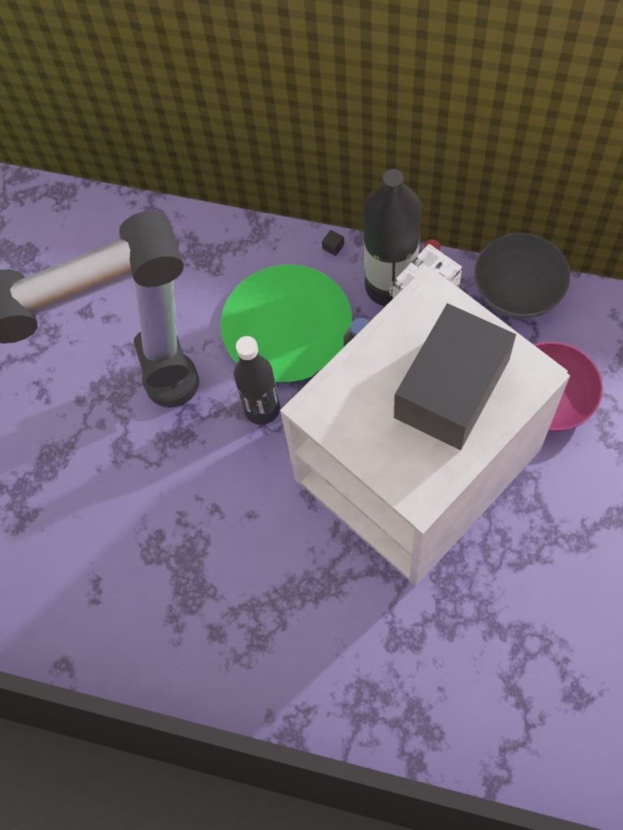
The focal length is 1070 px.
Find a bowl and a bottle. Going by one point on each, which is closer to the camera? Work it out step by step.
Bowl: at (522, 275), depth ≈ 182.8 cm
Bottle: at (255, 383), depth ≈ 161.6 cm
Compare the depths: 161.6 < 182.8
Answer: bottle
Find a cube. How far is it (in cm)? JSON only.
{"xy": [332, 242], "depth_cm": 184.6}
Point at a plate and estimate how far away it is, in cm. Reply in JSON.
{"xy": [288, 319], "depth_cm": 182.1}
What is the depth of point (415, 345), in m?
1.476
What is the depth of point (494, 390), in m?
1.444
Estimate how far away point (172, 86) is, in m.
2.111
